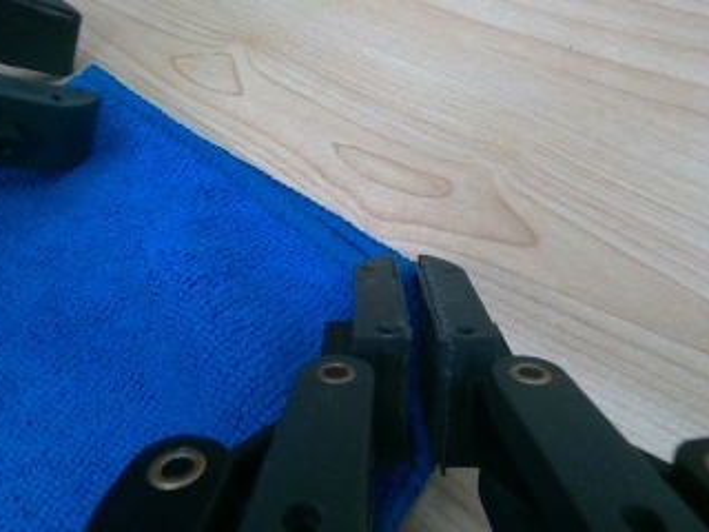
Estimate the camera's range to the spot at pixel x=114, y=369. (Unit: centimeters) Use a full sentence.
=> The spot at pixel x=114, y=369 lies at roughly 9.5 centimeters from the camera.
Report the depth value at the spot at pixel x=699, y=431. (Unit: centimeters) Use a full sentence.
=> Along the camera's viewing axis, the spot at pixel x=699, y=431 is 9.8 centimeters out.
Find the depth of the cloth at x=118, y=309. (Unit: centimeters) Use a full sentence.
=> In this image, the depth of the cloth at x=118, y=309 is roughly 10.0 centimeters.
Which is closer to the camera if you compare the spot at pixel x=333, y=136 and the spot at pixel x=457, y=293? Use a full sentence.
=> The spot at pixel x=333, y=136 and the spot at pixel x=457, y=293 differ in depth, and the closer of them is the spot at pixel x=457, y=293.
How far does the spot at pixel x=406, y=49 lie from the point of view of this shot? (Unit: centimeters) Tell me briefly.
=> The spot at pixel x=406, y=49 sits 15.2 centimeters from the camera.
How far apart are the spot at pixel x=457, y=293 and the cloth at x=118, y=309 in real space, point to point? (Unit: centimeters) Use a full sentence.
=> The distance from the spot at pixel x=457, y=293 to the cloth at x=118, y=309 is 6.9 centimeters.
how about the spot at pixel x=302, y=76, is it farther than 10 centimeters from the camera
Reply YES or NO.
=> YES
